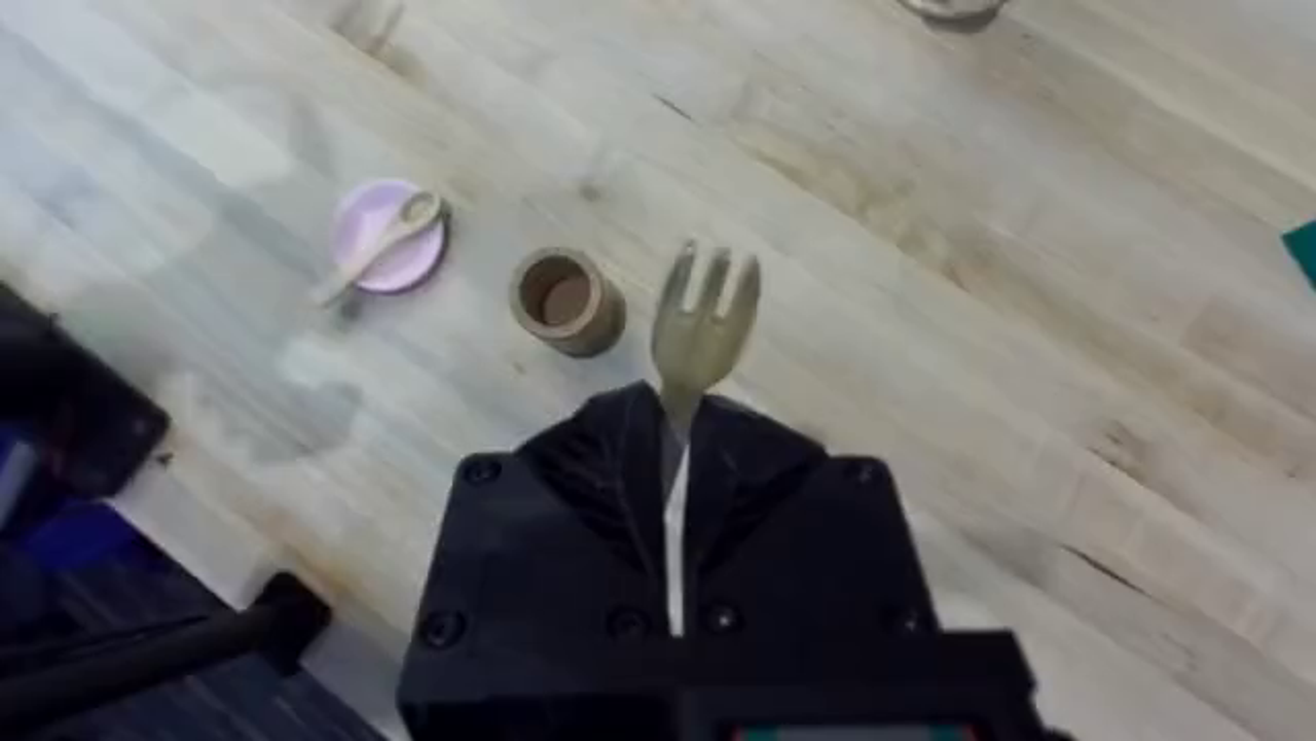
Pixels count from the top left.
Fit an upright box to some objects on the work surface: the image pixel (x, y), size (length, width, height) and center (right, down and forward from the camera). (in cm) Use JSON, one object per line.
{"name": "brown wooden cup", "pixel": [560, 297], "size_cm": [6.8, 5.7, 5.8], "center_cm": [-5.5, -4.0, 48.1]}

